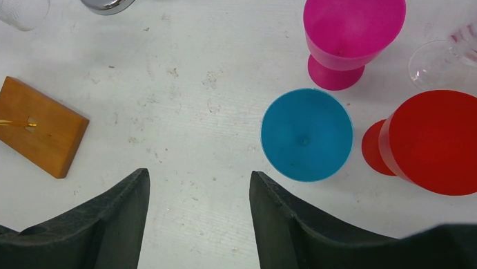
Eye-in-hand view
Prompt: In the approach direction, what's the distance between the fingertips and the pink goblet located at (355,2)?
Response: 183 mm.

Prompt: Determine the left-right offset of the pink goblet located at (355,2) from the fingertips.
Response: 141 mm right.

